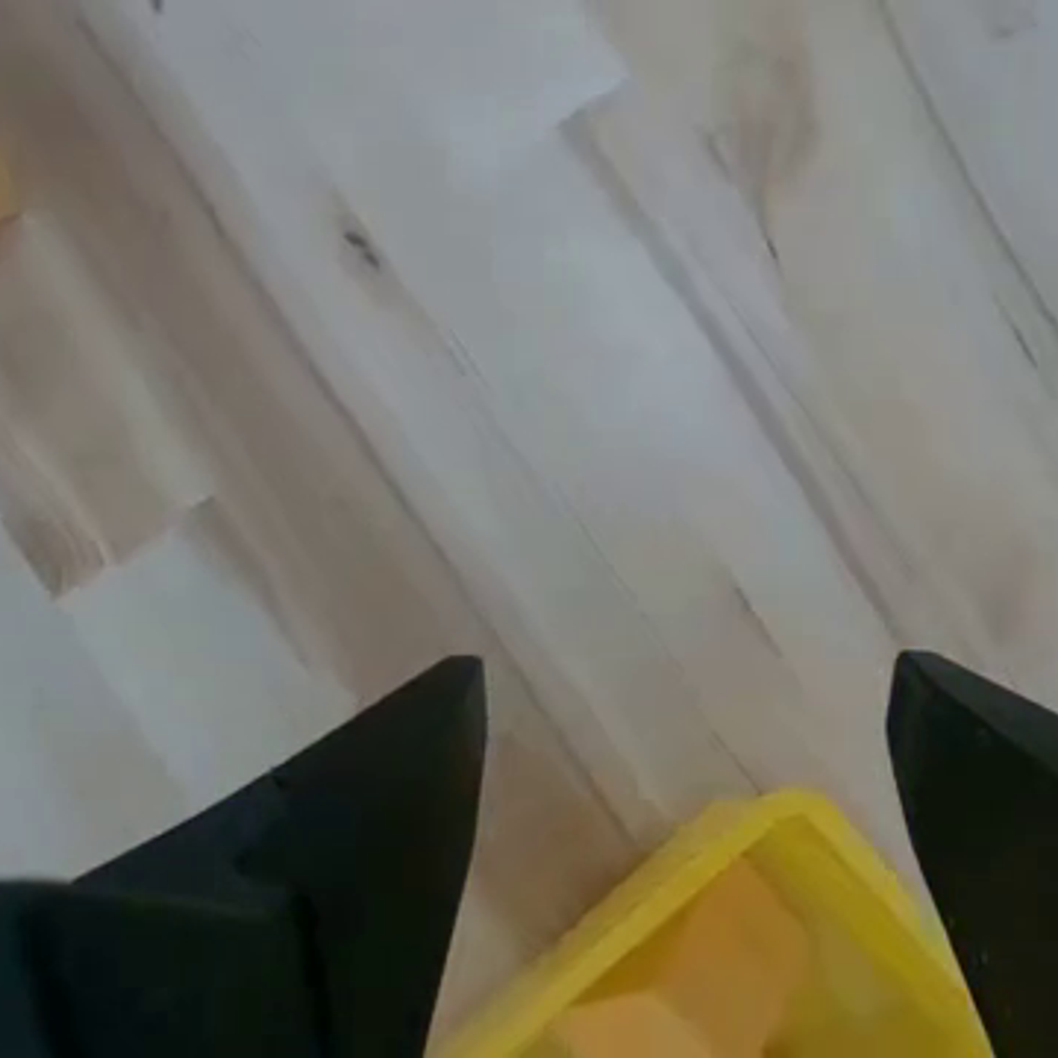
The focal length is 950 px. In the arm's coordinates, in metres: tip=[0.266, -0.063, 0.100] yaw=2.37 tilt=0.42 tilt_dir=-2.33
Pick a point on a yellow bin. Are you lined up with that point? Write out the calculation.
Yellow bin: at (880, 1003)
Where the gripper would land: (654, 644)
Gap right in the image: about 0.051 m
Gap up in the image: about -0.081 m
Image right, in the arm's axes = (cos(yaw), sin(yaw)) = (cos(2.37), sin(2.37)) = (-0.717, 0.697)
Image up, in the arm's axes = (-sin(yaw), cos(yaw)) = (-0.697, -0.717)
Move = gap right * image right + gap up * image up = 0.051 * (-0.717, 0.697) + (-0.081) * (-0.697, -0.717) = (0.020, 0.094) m
New position = tip + move = (0.266, -0.063) + (0.020, 0.094) = (0.286, 0.031) m
Length of the move = sqrt(0.020^2 + 0.094^2) = 0.096 m
Lined up (within 0.02 m)? 0.096 >= 0.02, so no
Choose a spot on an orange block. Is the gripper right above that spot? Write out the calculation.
Orange block: at (686, 1003)
Where the gripper would land: (654, 644)
Gap right in the image: about 0.006 m
Gap up in the image: about -0.071 m
Image right, in the arm's axes = (cos(yaw), sin(yaw)) = (cos(2.37), sin(2.37)) = (-0.717, 0.697)
Image up, in the arm's axes = (-sin(yaw), cos(yaw)) = (-0.697, -0.717)
Move = gap right * image right + gap up * image up = 0.006 * (-0.717, 0.697) + (-0.071) * (-0.697, -0.717) = (0.045, 0.055) m
New position = tip + move = (0.266, -0.063) + (0.045, 0.055) = (0.311, -0.008) m
Length of the move = sqrt(0.045^2 + 0.055^2) = 0.071 m
Lined up (within 0.02 m)? 0.071 >= 0.02, so no
